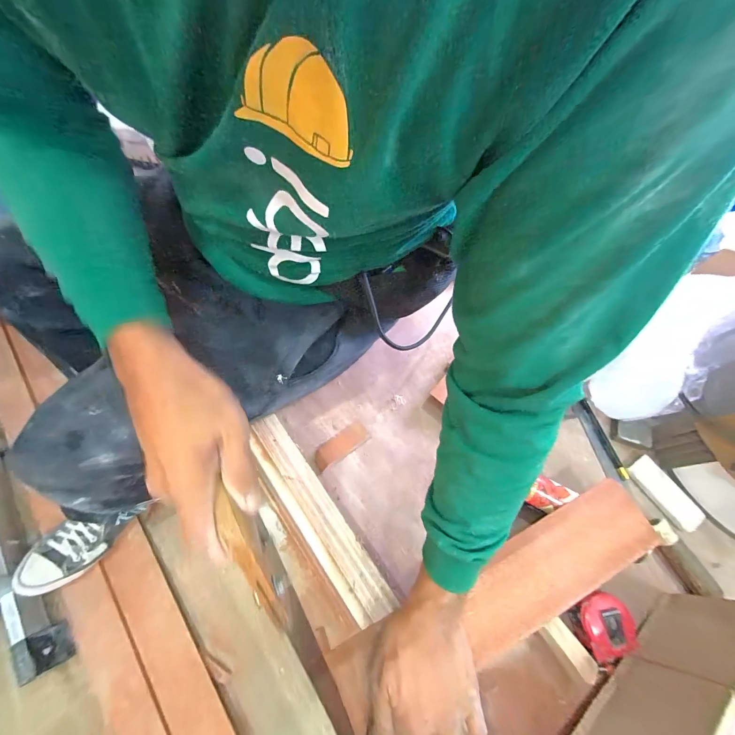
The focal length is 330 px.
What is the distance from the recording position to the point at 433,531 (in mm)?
315

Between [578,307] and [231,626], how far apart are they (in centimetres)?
87.9

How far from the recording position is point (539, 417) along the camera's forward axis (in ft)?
0.795

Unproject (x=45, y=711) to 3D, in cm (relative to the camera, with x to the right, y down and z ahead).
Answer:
(-57.4, 61.4, 59.6)

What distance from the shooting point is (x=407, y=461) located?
0.501m

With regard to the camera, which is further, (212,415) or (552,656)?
(552,656)

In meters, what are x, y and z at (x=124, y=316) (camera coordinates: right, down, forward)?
(-0.202, -0.042, 0.277)

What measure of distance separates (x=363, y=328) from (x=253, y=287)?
0.143 m

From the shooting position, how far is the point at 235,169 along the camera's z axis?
0.719 ft

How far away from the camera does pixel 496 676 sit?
1.325 feet

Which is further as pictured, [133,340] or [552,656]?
[552,656]

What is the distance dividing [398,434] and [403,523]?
0.124 m

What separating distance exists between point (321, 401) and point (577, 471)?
1.296 ft

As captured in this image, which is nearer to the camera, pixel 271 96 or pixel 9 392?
pixel 271 96

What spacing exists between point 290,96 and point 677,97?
149 millimetres

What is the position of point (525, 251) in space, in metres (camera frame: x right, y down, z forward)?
(0.083, -0.061, 0.175)

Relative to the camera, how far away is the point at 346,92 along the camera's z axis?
13.8cm

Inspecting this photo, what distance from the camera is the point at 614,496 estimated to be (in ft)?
1.395

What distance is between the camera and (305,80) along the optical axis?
14.2cm

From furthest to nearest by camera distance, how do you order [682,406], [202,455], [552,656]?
[682,406]
[552,656]
[202,455]

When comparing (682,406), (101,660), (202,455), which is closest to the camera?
(202,455)

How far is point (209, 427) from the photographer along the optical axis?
0.251 m

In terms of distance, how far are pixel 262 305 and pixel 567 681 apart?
55.4 cm
